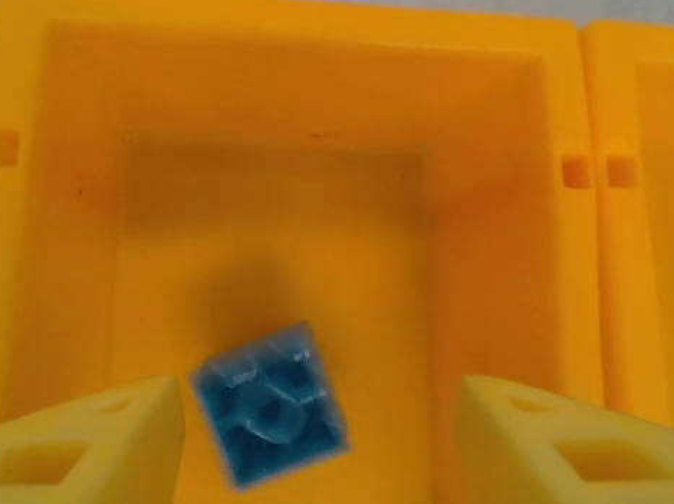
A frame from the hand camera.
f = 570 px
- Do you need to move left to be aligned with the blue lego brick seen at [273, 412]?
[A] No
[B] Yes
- [B]
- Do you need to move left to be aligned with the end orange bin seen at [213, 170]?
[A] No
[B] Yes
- [B]
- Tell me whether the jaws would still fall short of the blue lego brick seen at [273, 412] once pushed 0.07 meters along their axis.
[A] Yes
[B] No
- [B]
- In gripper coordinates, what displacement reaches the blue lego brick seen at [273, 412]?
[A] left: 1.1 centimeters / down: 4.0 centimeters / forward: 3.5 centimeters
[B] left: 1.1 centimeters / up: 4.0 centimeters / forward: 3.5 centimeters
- [A]
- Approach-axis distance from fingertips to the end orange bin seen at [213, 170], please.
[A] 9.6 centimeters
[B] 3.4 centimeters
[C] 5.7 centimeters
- [A]
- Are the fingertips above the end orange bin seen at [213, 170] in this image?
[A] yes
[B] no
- [B]
